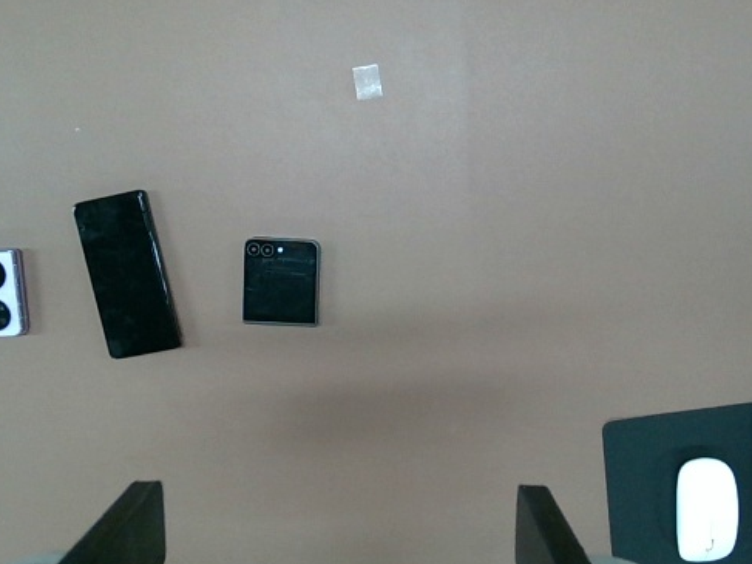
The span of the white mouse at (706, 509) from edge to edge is 0.060 m.
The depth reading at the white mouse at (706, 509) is 0.596 m.
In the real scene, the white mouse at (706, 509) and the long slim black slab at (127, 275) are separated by 0.619 m, point to point.
